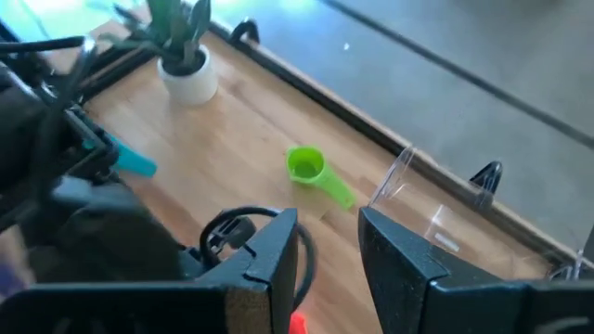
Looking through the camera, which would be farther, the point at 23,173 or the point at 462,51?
the point at 462,51

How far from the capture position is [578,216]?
137.9cm

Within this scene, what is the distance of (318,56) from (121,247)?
6.084 ft

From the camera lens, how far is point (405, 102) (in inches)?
66.36

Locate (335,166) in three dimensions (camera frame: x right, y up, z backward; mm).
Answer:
(59, 2, -548)

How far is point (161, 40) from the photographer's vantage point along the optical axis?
1.634ft

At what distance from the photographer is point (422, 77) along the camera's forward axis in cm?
177.7

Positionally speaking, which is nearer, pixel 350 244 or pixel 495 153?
pixel 350 244

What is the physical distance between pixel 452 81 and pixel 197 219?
5.727 feet

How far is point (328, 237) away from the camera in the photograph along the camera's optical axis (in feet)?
1.61

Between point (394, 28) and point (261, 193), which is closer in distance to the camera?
point (261, 193)

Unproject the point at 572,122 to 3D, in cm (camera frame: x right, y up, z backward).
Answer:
(146.4, 24.8, -162.6)

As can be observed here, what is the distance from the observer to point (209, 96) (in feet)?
2.00

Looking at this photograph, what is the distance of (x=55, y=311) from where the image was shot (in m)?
0.04

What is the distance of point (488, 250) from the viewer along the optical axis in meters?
0.48

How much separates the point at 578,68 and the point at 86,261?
2522 mm

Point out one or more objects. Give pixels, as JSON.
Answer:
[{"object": "clear basket", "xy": [419, 200]}]

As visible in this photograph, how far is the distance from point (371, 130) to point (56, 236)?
50.4 centimetres
